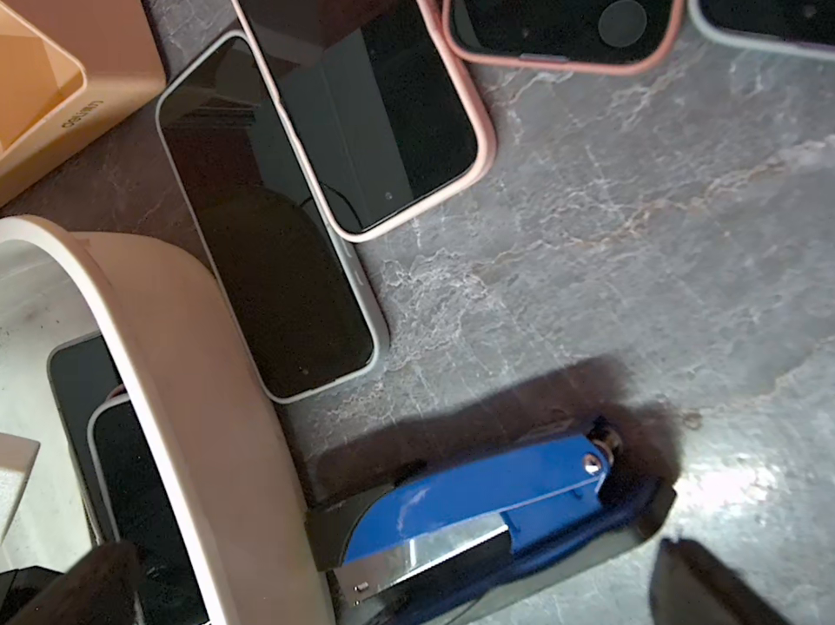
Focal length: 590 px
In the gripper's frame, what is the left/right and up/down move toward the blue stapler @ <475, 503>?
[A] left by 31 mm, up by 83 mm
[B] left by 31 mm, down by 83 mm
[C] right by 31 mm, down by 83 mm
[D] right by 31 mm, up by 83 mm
C
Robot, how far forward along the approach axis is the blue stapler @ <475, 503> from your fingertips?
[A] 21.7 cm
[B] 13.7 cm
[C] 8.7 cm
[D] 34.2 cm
C
